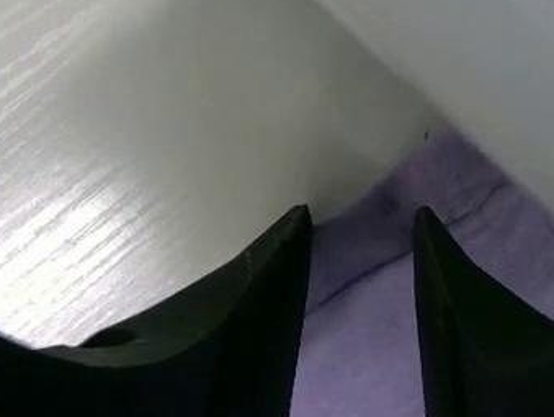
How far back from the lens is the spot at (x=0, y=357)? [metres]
~0.044 metres
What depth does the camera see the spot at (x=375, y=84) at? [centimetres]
~14.7 centimetres
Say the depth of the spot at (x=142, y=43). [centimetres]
~14.3 centimetres
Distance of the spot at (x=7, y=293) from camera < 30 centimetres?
yes
